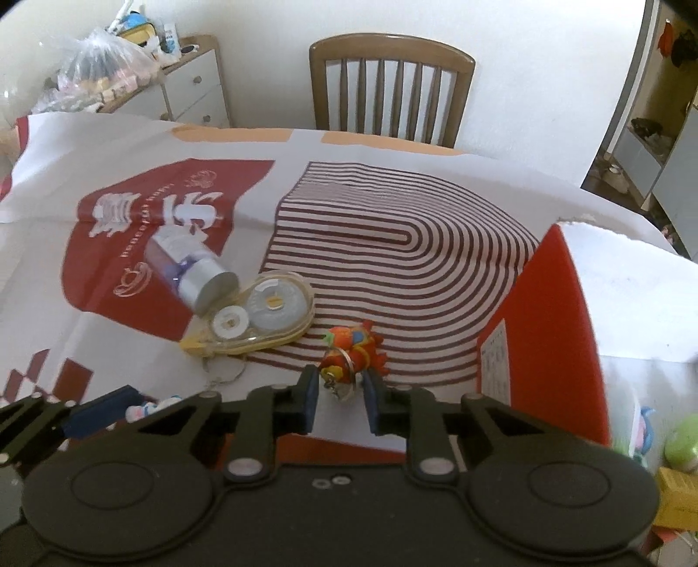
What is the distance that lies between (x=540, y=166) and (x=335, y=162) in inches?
37.79

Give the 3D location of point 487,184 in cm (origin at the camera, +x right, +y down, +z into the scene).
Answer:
(14.9, -11.6, 29.6)

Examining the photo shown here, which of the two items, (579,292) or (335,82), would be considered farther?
(335,82)

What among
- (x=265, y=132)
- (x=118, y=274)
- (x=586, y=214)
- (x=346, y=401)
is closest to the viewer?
(x=346, y=401)

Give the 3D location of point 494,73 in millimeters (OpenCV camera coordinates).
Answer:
(437, -647, 695)

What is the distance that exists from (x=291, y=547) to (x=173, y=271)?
194 mm

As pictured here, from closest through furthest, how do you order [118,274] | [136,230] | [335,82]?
1. [118,274]
2. [136,230]
3. [335,82]

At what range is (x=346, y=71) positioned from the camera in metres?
0.76

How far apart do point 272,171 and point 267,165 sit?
0.01 meters

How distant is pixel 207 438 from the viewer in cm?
7.1

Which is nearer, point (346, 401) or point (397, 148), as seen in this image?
point (346, 401)

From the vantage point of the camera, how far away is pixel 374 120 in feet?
2.92

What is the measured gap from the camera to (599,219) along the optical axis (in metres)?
0.28

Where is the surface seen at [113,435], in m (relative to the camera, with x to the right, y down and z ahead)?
(-0.053, 0.032, 0.056)

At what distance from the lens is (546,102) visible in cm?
71.3

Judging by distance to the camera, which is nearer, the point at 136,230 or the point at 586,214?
the point at 136,230

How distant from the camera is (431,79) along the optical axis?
0.76 m

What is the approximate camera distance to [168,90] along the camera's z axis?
1.979 feet

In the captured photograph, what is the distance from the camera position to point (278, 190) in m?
0.27

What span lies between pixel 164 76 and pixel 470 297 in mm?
787

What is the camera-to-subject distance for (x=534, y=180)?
30.8cm

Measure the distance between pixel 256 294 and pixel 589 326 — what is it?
18.2cm

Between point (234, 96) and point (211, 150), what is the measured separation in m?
0.78
